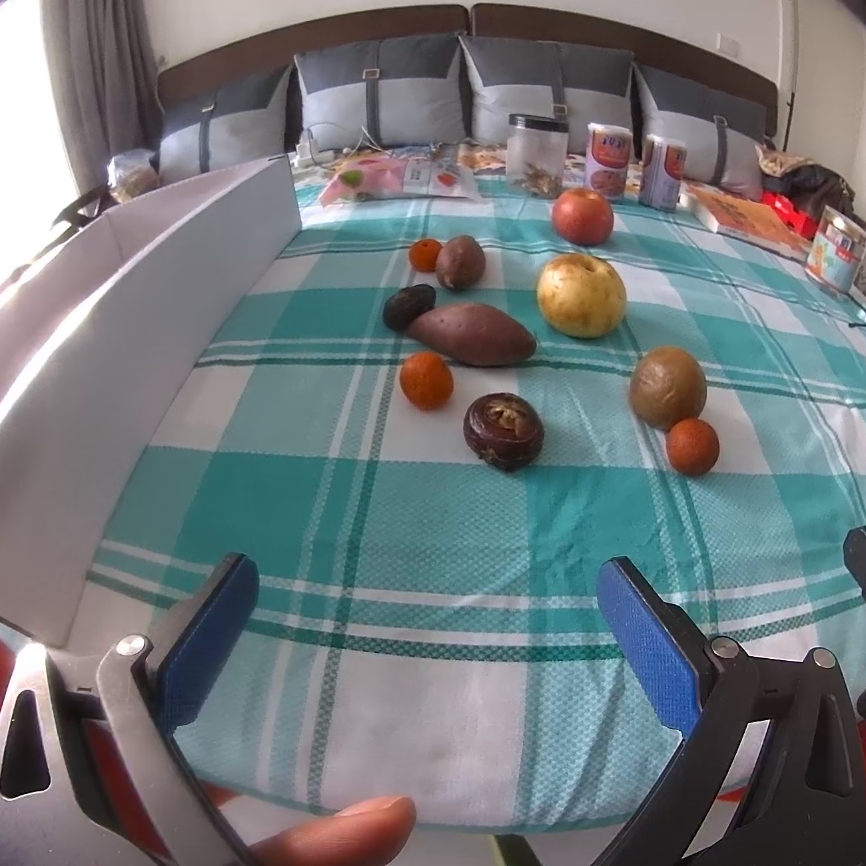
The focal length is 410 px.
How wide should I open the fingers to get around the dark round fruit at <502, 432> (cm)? roughly 4.3cm
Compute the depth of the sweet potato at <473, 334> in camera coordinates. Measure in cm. Roughly 23.9cm from the viewpoint.
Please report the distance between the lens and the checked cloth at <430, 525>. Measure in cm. Approximately 19.0cm.
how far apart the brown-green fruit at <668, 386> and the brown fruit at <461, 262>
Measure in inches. Estimated: 7.1in.
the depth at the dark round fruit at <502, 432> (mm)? About 199mm from the camera.
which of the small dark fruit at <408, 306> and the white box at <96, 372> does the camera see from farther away The small dark fruit, I'd say.
